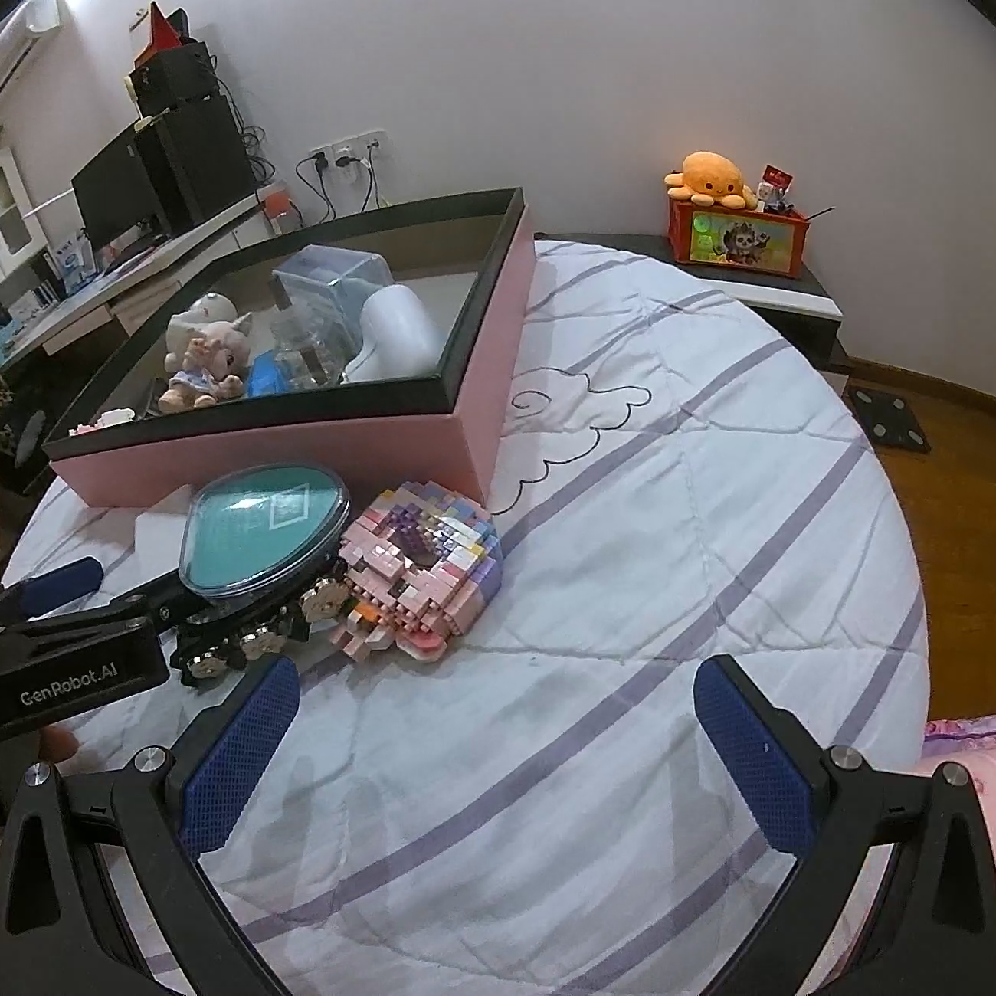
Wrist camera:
### In image coordinates, is the orange plush located right or left of the pink brick model?
A: right
B: left
A

### In image coordinates, is the orange plush located right or left of the dark-rimmed pink box located at <462, 250>?
A: right
B: left
A

### From this view, does the pink brick model appear narrower than 2 centimetres?
A: Yes
B: No
B

